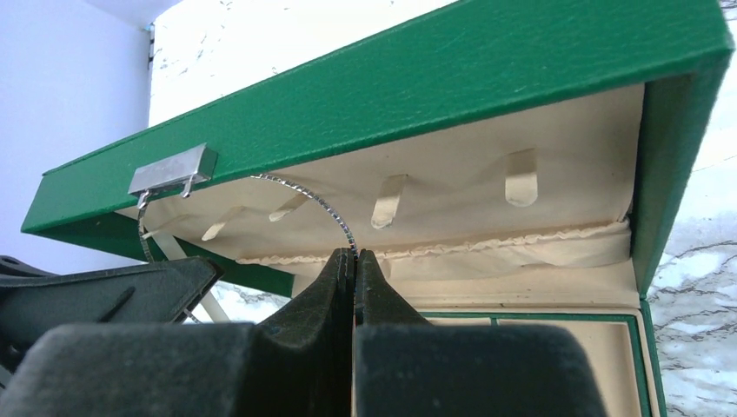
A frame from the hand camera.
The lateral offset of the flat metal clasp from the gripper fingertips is 0.047 metres to the left.
